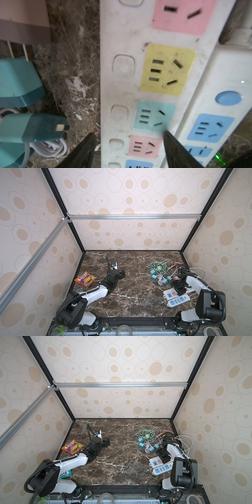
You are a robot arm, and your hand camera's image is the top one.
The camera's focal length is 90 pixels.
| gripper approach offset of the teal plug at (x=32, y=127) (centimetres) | 0.7 |
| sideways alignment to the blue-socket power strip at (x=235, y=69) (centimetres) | right 8.1 |
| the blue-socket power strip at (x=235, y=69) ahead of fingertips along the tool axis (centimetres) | 0.5 |
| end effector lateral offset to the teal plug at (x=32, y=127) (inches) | left 3.9 |
